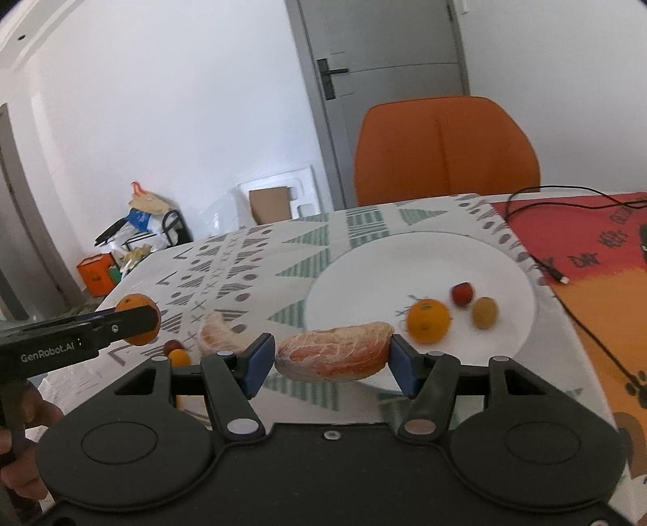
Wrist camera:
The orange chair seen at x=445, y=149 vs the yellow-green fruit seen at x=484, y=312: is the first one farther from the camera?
Yes

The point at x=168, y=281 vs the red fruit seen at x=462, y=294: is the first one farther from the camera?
Yes

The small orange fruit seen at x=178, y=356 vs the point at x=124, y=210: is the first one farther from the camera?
No

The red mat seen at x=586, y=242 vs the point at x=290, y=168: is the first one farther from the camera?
No

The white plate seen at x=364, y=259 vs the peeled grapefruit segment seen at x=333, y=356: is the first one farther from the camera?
Yes

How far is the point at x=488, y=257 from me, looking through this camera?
11 inches, roughly.

